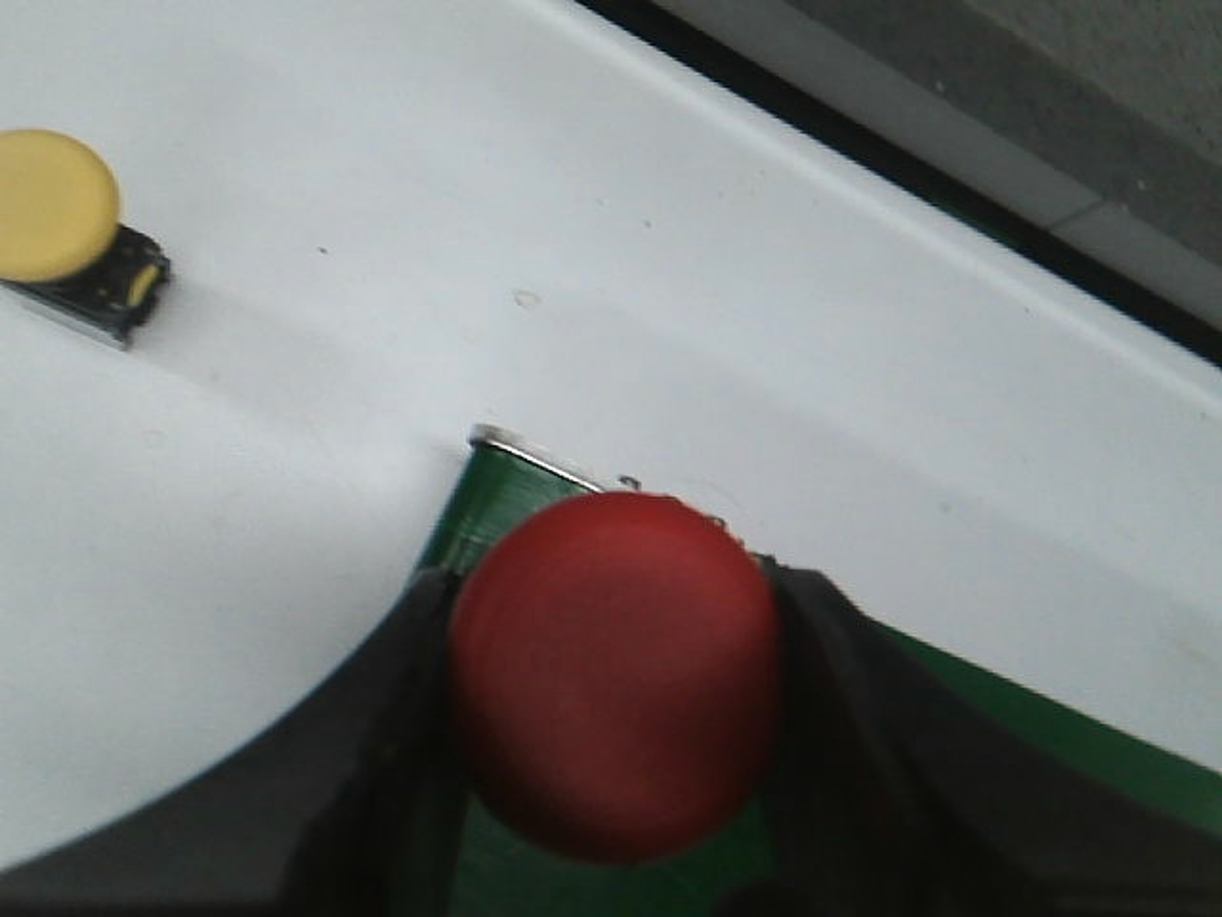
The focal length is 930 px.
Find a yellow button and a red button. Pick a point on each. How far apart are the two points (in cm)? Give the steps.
Yellow button: pixel (58, 186), depth: about 22.7 cm
Red button: pixel (617, 631), depth: about 10.2 cm
Gap in the image plane: about 15.5 cm
Depth gap = 22.7 - 10.2 = 12.5 cm
Straight-line distance = sqrt(gap in the image plane^2 + depth gap^2) = sqrt(15.5^2 + 12.5^2) = 19.9 cm
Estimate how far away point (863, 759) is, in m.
0.08
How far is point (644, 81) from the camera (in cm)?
36.2
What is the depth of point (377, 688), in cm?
8.8
